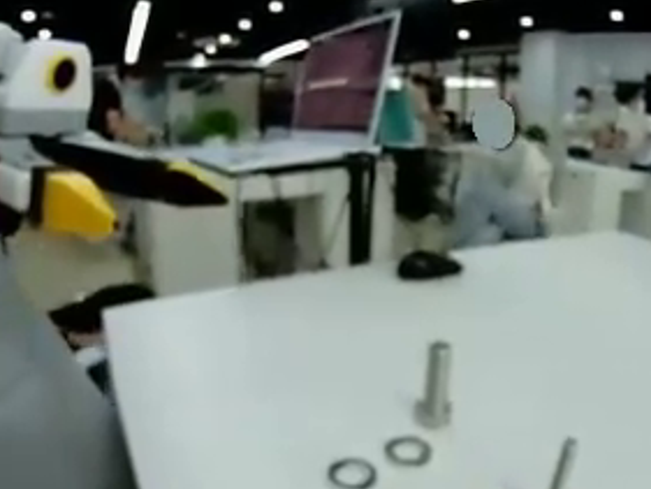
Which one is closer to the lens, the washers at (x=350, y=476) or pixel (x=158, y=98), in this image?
The washers at (x=350, y=476)
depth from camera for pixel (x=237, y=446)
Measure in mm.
341 mm
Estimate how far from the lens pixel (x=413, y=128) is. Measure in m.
2.237 m
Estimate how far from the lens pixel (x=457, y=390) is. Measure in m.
0.415 m
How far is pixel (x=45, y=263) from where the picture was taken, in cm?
351.0 cm
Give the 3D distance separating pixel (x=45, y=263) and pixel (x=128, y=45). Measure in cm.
259.6 cm
